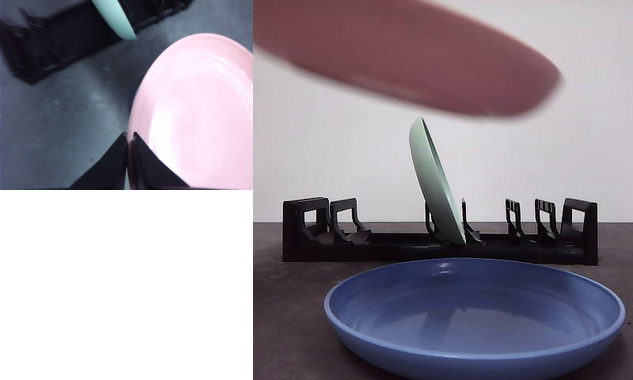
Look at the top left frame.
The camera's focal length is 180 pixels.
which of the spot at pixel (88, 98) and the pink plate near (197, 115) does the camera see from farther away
It's the spot at pixel (88, 98).

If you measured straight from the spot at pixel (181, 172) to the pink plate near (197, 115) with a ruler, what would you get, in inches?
Straight line: 2.1 in.

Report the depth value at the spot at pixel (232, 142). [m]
Maybe 0.177 m.

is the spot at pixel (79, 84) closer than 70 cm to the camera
yes

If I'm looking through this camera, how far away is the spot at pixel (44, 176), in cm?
It's 34.6 cm away.

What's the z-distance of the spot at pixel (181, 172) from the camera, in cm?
It's about 15.3 cm away.

